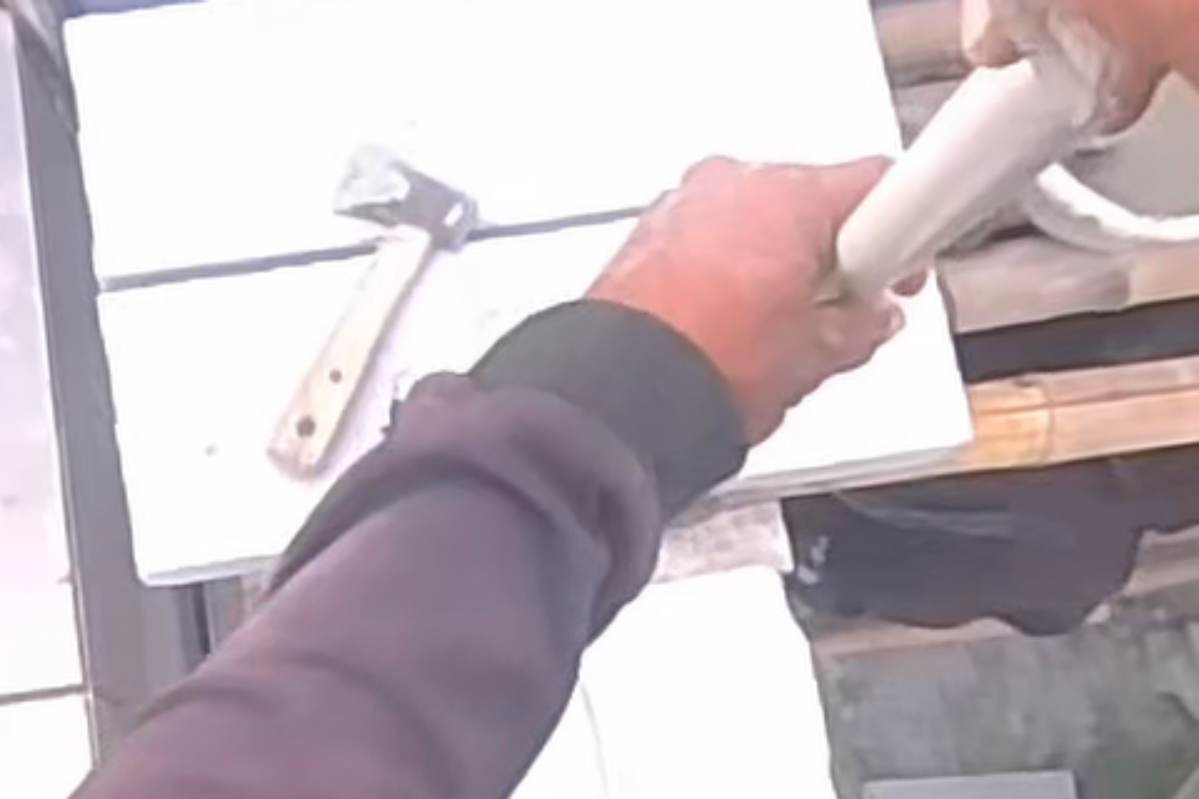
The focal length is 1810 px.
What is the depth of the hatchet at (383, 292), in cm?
125.6
